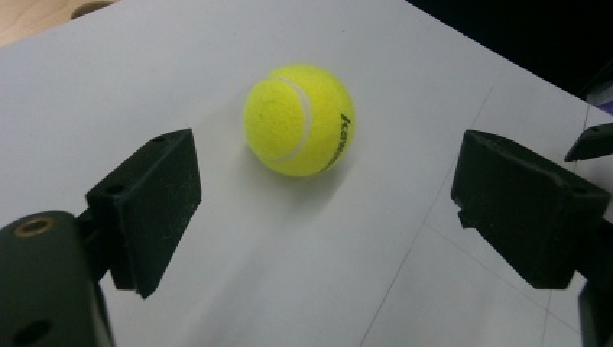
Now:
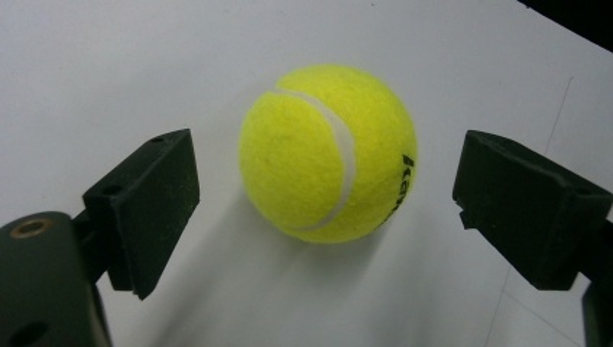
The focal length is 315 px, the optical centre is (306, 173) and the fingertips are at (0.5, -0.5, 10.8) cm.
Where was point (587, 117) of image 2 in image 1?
[502, 114]
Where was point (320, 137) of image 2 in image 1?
[291, 100]
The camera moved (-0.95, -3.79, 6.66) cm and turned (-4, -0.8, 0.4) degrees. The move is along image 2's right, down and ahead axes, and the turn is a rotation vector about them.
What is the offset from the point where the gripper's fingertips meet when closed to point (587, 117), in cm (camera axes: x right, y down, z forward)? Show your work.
In image 1: (502, 114)
Lens distortion: small
Corrected for the turn = (502, 114) rotated by (4, 0.8, -0.4) degrees = (511, 89)
Parallax in x = 511 - 587 = -76 px
Pixels from centre = 511 - 306 = 205 px
Depth = (focal length * move right - pixels from centre * move ahead) / parallax = (315 * (-0.95) - 205 * 6.66) / (-76) = (-299.25 - 1365.3) / (-76) = -1664.55 / (-76) = 21.9 cm
Right of the camera ≈ 19.8 cm
Down from the camera ≈ -3.9 cm
Offset = (right, down, depth) - fingertips = (19.8, -3.9, 21.9) - (0.5, -0.5, 10.8) = (19.3, -3.4, 11.1) cm
Is that point where the fingertips would close? no
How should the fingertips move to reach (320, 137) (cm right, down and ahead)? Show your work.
In image 1: (291, 100)
Lens distortion: small
Corrected for the turn = (291, 100) rotated by (4, 0.8, -0.4) degrees = (295, 77)
Parallax in y = 77 - 137 = -60 px
Pixels from centre = 77 - 173 = -96 px
Depth = (focal length * move down - pixels from centre * move ahead) / parallax = (315 * (-3.79) - (-96) * 6.66) / (-60) = (-1193.85 - (-639.36)) / (-60) = -554.49 / (-60) = 9.2 cm
Right of the camera = (x - centre x) * depth / focal length = (320 - 306) * 9.2 / 315 = 0.4 cm
Down from the camera = (y - centre y) * depth / focal length = (137 - 173) * 9.2 / 315 = -1.1 cm
Offset = (right, down, depth) - fingertips = (0.4, -1.1, 9.2) - (0.5, -0.5, 10.8) = (-0.1, -0.6, -1.6) cm
Is that point where the fingertips would close? maybe
